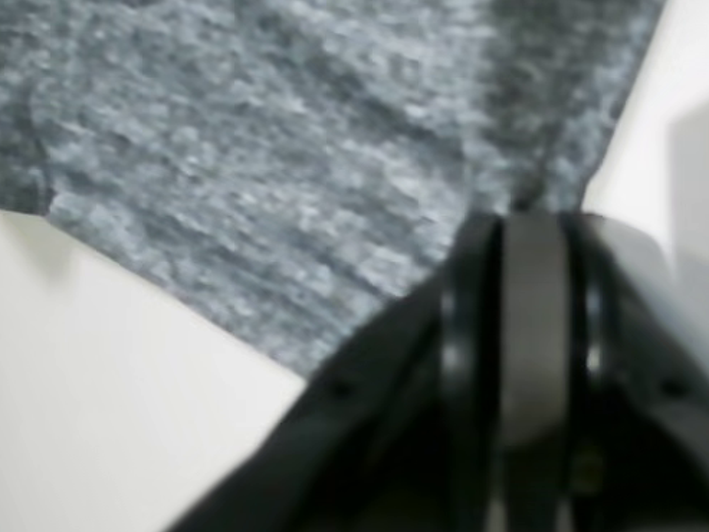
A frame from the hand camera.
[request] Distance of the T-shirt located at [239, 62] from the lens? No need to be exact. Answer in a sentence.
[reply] It's 0.16 m away.
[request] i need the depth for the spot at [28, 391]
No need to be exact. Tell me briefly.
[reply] Approximately 0.27 m.
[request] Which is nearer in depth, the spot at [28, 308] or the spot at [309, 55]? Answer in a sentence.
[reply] The spot at [309, 55] is nearer.
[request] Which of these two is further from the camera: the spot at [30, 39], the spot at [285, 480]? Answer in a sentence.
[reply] The spot at [30, 39] is further.
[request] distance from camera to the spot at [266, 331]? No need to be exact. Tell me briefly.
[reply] Depth: 0.17 m.
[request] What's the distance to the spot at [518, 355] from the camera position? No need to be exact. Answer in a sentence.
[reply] The depth is 0.09 m.
